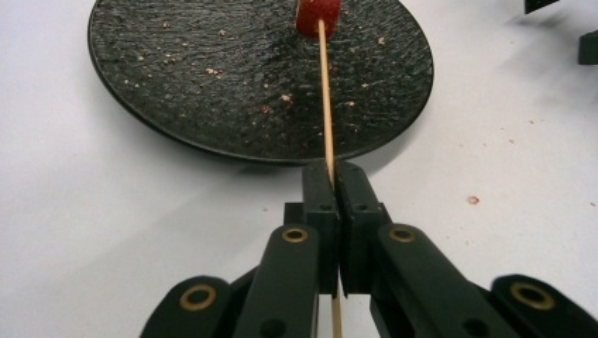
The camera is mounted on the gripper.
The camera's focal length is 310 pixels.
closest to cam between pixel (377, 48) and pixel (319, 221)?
Pixel (319, 221)
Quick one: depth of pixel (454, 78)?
232 mm
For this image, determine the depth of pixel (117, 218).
138 mm
